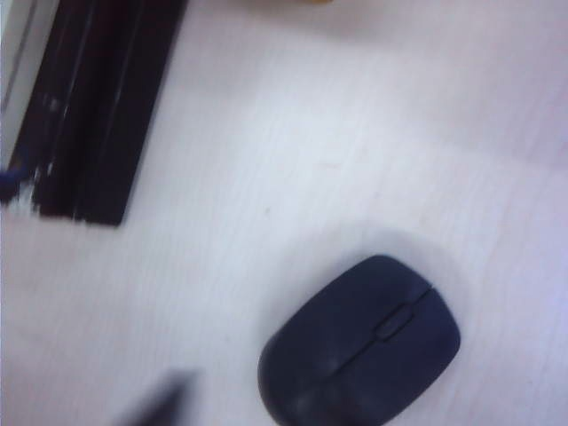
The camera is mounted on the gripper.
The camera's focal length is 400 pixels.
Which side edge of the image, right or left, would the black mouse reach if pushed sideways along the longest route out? Left.
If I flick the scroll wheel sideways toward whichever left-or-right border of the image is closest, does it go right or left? Right.
